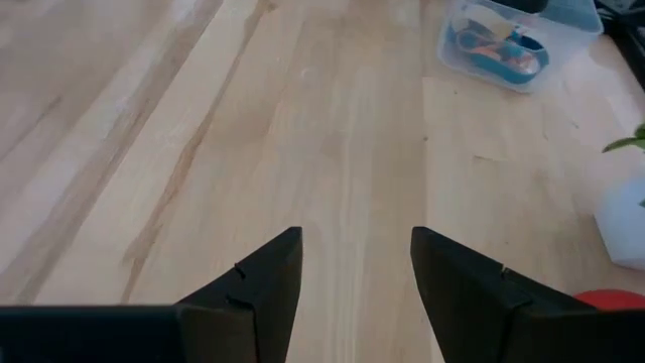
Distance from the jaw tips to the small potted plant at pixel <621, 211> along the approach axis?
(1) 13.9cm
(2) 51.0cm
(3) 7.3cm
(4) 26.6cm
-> (1)
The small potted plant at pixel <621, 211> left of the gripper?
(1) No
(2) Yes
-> (1)
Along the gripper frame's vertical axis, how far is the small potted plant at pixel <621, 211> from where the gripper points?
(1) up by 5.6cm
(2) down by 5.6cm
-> (2)
